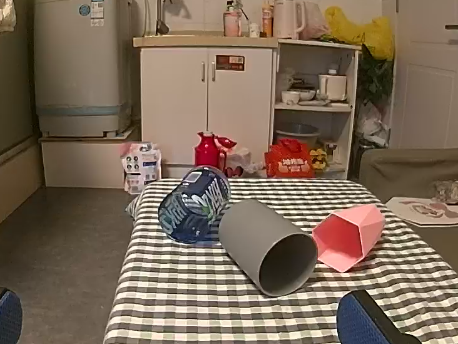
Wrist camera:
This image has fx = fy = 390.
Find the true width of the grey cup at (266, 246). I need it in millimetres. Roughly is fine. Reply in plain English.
Something like 66 mm.
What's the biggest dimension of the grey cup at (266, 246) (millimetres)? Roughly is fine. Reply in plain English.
I'd put the grey cup at (266, 246) at 116 mm.
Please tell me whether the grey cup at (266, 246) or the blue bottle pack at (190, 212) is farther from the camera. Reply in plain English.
The blue bottle pack lies farther out.
